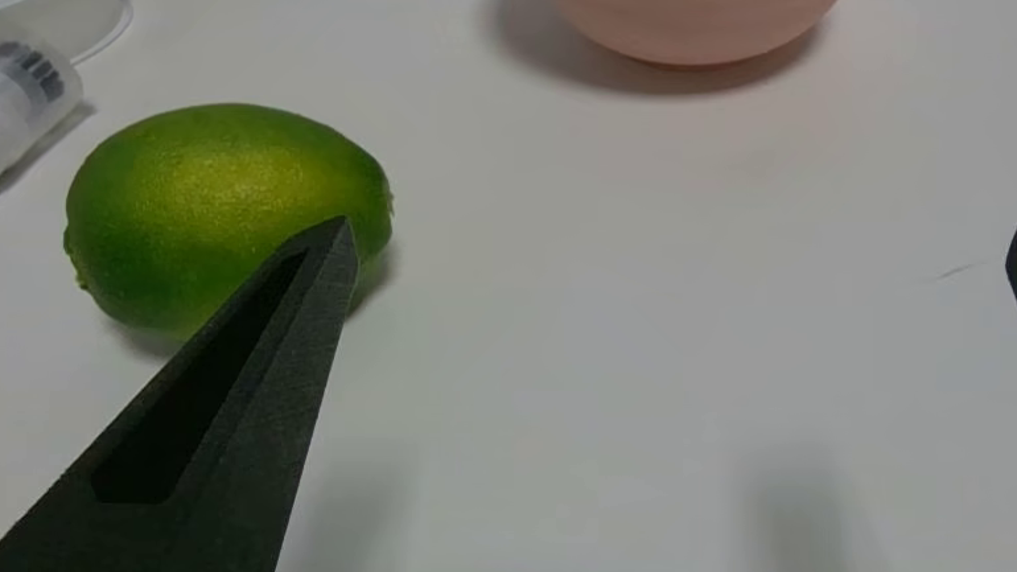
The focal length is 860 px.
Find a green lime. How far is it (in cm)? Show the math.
Position in the image: (219, 177)
Endpoints: (73, 263), (361, 149)
Span in the image = √((361 - 73)² + (263 - 149)²) = 310 px
Actual span ≈ 8.1 cm
Depth = focal length × actual span / span in the image = 860 × 8.1 / 310 = 22.5 cm
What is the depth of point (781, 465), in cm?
21.6
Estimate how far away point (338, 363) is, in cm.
24.7
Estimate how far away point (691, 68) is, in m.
0.356
